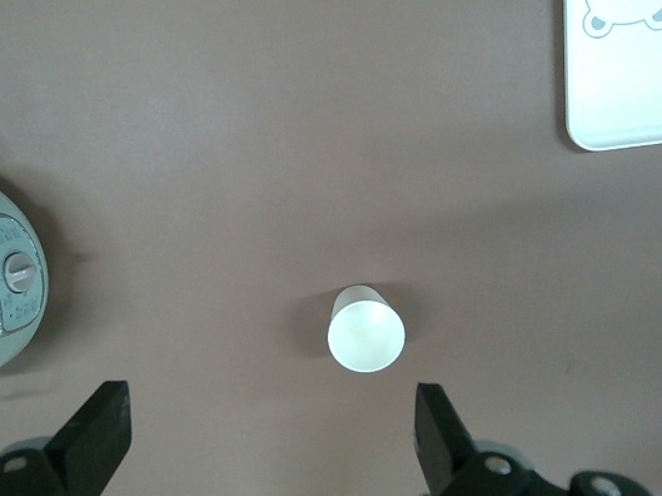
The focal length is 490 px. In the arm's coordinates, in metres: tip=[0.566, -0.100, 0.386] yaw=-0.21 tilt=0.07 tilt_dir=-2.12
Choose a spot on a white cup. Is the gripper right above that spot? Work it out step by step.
White cup: at (367, 332)
Going straight down, the gripper lands at: (302, 226)
Error right in the picture ≈ 0.065 m
Error up in the picture ≈ -0.093 m
Picture right, in the arm's axes = (cos(yaw), sin(yaw)) = (cos(-0.21), sin(-0.21)) = (0.978, -0.208)
Picture up, in the arm's axes = (-sin(yaw), cos(yaw)) = (0.208, 0.978)
Move = error right × picture right + error up × picture up = 0.065 × (0.978, -0.208) + (-0.093) × (0.208, 0.978) = (0.044, -0.104) m
Target = tip + move = (0.566, -0.100) + (0.044, -0.104) = (0.610, -0.204) m
Distance to move = √(0.044² + (-0.104)²) = 0.113 m
Lined up (within 0.02 m)? 0.113 ≥ 0.02, so no
